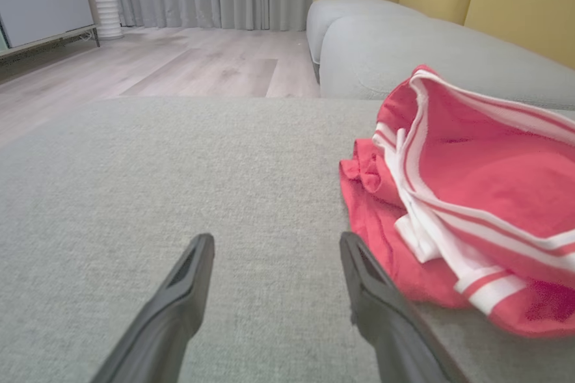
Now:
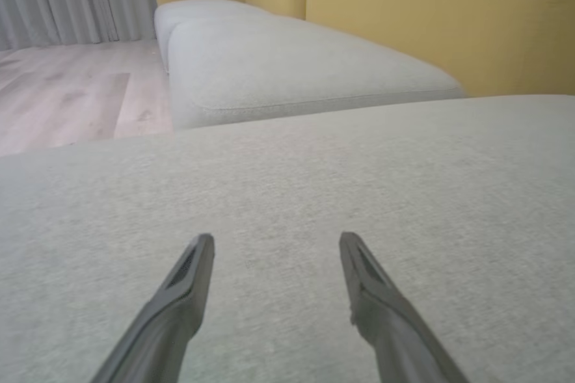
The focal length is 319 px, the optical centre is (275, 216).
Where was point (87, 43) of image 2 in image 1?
[242, 29]
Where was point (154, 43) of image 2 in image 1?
[301, 35]
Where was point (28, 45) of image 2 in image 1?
[194, 25]
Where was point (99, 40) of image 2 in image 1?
[252, 28]
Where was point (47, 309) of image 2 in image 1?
[328, 167]
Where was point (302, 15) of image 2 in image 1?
[461, 21]
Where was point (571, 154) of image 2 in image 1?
out of view
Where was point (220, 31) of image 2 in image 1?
[383, 28]
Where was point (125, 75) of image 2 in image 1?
[273, 61]
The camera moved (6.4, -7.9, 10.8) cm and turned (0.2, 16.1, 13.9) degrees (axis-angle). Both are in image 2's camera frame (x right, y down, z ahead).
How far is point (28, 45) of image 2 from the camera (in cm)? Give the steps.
Same point in image 1: (194, 25)
Lens distortion: too large to triangulate
Depth ~ 278.6 cm
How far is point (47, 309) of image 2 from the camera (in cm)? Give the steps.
Same point in image 1: (328, 167)
Lens distortion: small
With the camera's turn undone = (328, 167) rotated by (-0.2, -16.1, -13.9) degrees = (225, 168)
Disparity in x = 225 - 47 = 178 px
Pixels from centre = 225 - 275 = -50 px
Depth = (focal length * move right - pixels from centre * move ahead) / disparity = (319 * 6.4 - (-50) * 10.8) / 178 = (2041.6 - (-540)) / 178 = 2581.6 / 178 = 14.5 cm
